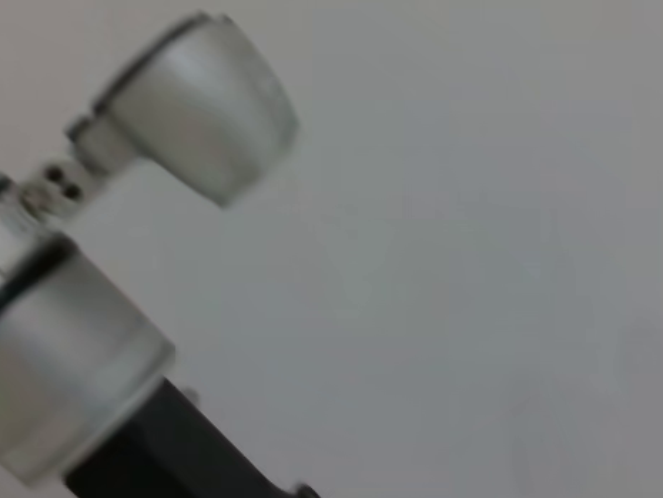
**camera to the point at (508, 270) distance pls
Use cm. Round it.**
43 cm

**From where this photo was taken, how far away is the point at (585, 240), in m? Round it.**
0.40 m

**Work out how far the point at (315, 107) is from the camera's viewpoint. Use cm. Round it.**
52 cm

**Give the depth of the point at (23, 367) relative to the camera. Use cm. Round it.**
22 cm

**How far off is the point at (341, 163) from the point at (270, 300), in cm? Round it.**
13 cm

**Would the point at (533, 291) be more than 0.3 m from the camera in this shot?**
yes

